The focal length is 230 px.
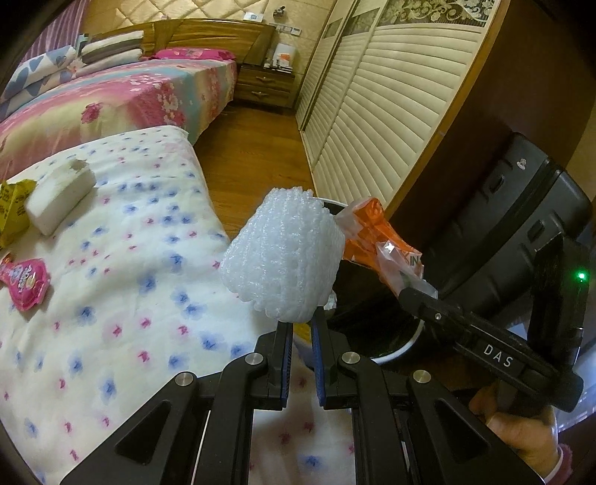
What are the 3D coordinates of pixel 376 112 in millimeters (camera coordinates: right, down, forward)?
(270, -526, 722)

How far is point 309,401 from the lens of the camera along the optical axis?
13.1 centimetres

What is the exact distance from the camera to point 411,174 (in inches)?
21.34

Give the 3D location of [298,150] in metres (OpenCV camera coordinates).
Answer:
(-0.022, -0.697, 1.463)

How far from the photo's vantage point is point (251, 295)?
0.104 metres

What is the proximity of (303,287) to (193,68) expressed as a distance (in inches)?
47.31

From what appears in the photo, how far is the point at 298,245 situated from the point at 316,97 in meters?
1.813

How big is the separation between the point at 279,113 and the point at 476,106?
1.950 meters

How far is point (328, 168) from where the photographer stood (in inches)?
45.56

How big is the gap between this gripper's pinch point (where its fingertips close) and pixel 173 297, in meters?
0.089

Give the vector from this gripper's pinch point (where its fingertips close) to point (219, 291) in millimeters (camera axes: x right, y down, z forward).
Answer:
(-57, -10, 27)

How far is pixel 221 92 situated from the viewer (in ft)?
3.807

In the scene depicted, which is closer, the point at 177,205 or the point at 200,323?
the point at 200,323

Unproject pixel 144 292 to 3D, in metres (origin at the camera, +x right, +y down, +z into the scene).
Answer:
(-0.109, 0.025, 0.136)

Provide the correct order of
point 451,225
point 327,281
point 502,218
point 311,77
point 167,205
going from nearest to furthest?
point 327,281 → point 167,205 → point 502,218 → point 451,225 → point 311,77

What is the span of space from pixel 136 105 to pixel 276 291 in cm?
62.9

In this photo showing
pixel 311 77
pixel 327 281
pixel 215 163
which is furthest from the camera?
pixel 311 77

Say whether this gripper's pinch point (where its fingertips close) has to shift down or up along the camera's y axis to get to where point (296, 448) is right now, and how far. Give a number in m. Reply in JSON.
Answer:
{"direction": "down", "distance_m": 0.081}

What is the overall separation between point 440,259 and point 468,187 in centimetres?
24.2

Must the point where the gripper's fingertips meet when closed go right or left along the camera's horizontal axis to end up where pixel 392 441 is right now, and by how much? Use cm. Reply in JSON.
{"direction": "right", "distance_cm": 2.2}

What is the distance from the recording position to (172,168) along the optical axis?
0.223 metres

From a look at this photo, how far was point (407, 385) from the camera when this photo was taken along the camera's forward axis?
0.210 feet

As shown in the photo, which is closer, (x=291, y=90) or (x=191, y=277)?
(x=191, y=277)

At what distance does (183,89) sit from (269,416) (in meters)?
0.966

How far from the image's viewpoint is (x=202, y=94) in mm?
838

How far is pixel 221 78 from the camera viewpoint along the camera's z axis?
3.635 ft
